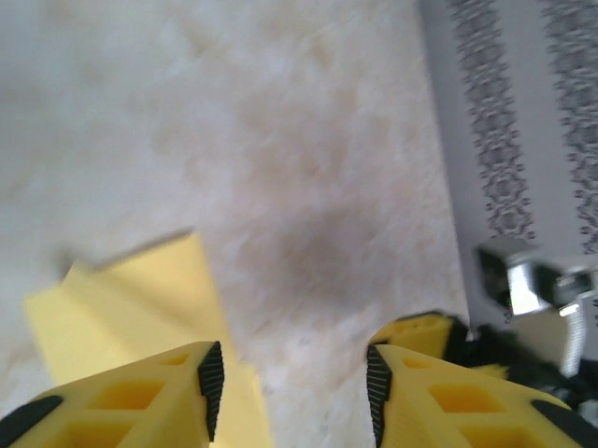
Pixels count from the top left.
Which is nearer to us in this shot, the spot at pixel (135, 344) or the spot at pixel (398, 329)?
The spot at pixel (135, 344) is closer.
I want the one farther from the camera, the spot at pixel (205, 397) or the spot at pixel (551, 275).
Farther: the spot at pixel (551, 275)
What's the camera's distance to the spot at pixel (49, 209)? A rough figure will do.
The camera is 18 cm from the spot at pixel (49, 209).
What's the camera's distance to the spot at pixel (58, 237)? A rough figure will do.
Maybe 18 cm.
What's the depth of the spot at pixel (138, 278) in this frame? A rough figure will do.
I'd estimate 20 cm.
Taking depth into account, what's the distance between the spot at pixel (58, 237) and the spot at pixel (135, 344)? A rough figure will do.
Roughly 7 cm.
